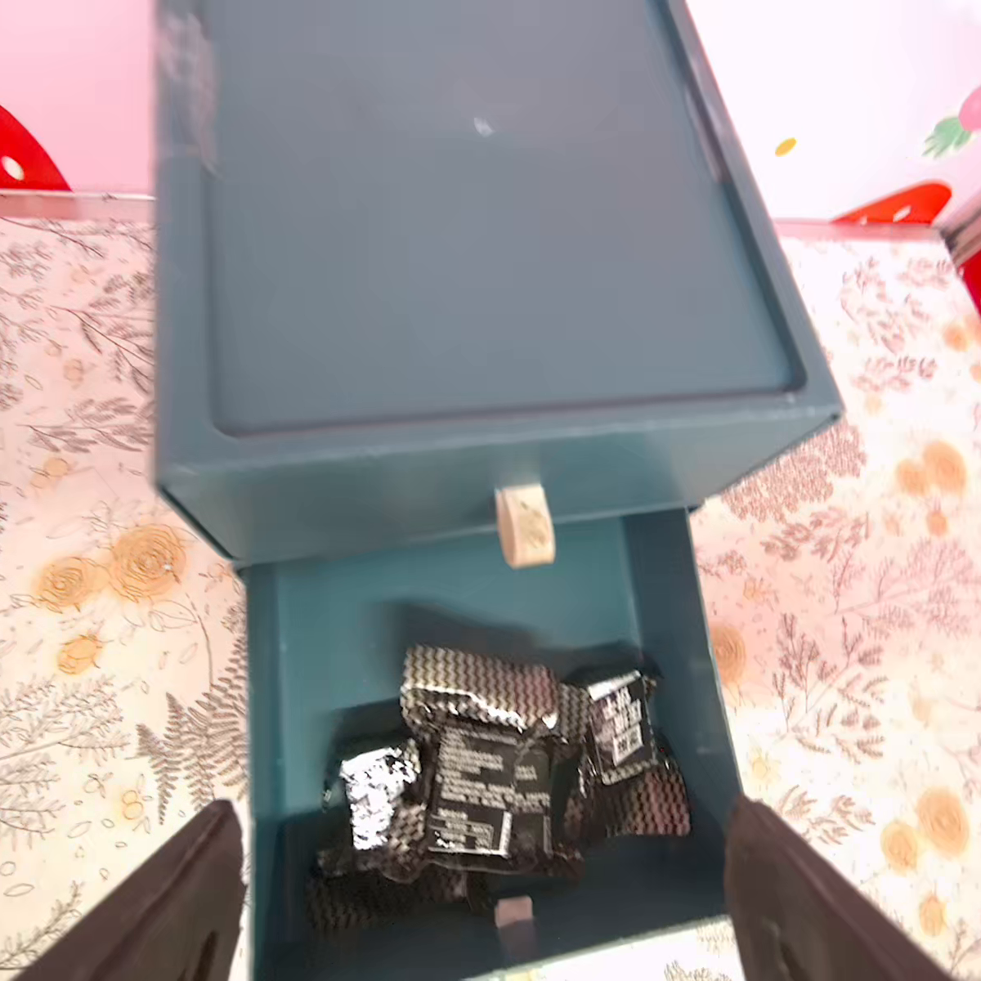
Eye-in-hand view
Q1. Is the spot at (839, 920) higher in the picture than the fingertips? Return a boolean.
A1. False.

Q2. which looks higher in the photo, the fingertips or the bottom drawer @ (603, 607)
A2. The bottom drawer @ (603, 607).

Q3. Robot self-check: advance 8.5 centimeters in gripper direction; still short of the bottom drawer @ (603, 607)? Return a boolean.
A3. True

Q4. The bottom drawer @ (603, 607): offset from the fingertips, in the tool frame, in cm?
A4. 5.7 centimeters to the right, then 8.4 centimeters down, then 17.1 centimeters forward.

